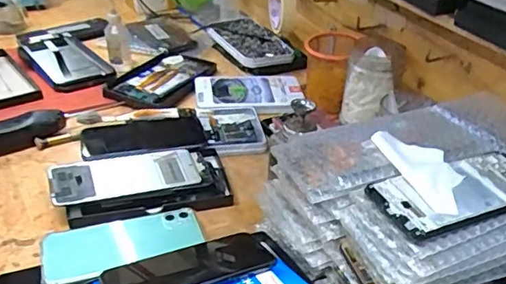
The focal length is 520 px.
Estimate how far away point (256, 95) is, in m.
0.793
